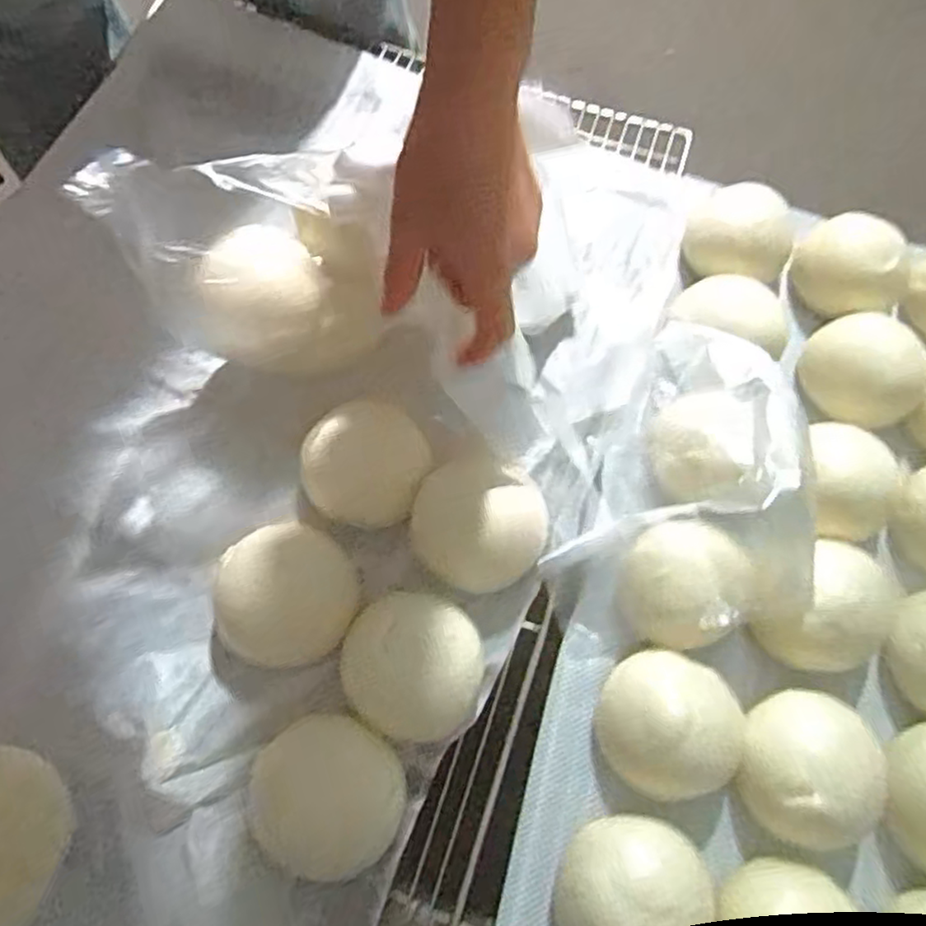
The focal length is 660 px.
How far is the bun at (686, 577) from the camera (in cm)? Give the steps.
Edges: (618, 586), (753, 586)
Physical size: about 8.5 cm
Size in the image = 753 - 618 = 135 px
Depth = focal length * physical size / size in the image = 660 * 8.5 / 135 = 41.6 cm
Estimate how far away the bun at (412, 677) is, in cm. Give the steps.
Edges: (412, 592), (412, 743)
Physical size: about 9.0 cm
Size in the image = 743 - 592 = 151 px
Depth = focal length * physical size / size in the image = 660 * 9.0 / 151 = 39.3 cm
